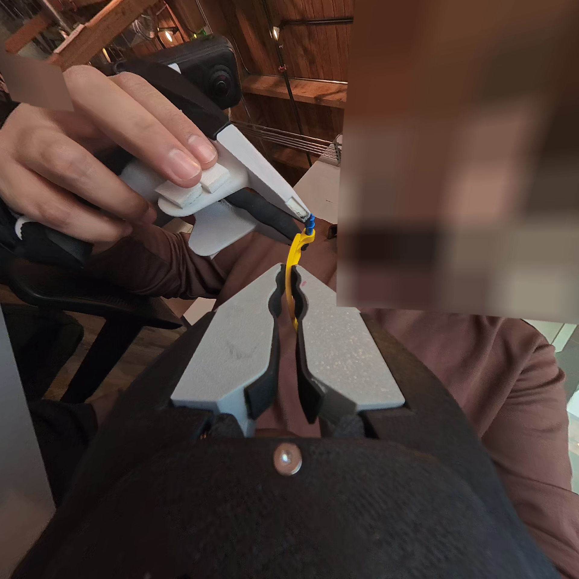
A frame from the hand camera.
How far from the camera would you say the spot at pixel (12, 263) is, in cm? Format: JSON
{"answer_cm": 25.4}
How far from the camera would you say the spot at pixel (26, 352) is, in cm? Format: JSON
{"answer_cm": 56.9}
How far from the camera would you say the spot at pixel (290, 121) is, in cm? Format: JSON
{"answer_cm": 372.8}
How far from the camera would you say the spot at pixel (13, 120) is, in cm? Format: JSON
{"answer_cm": 11.8}
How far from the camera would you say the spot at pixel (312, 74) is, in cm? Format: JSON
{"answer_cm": 305.6}
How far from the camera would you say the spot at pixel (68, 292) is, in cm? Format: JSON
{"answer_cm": 26.3}
